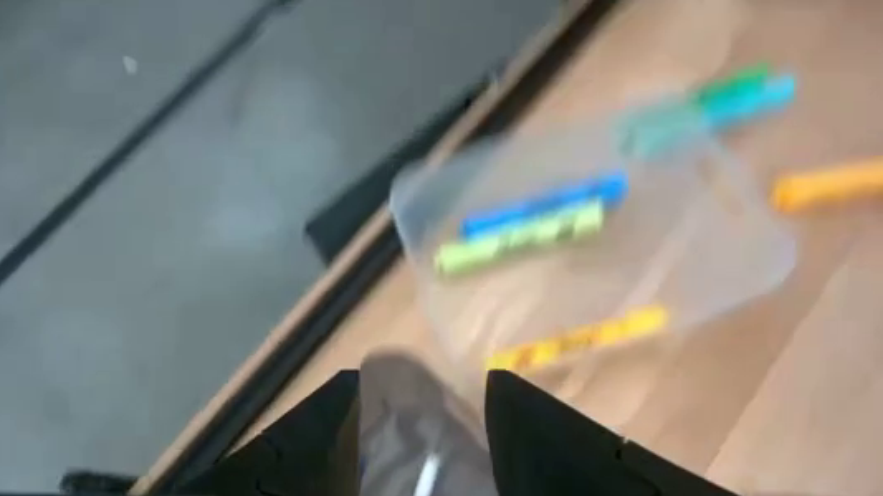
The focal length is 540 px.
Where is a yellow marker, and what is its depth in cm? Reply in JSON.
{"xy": [531, 356], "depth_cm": 34.4}
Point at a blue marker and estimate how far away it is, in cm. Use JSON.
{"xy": [609, 187], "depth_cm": 38.3}
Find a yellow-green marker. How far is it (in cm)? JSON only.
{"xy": [571, 224], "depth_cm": 37.6}
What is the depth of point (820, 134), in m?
0.39
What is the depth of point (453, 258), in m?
0.38
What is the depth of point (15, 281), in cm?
157.0
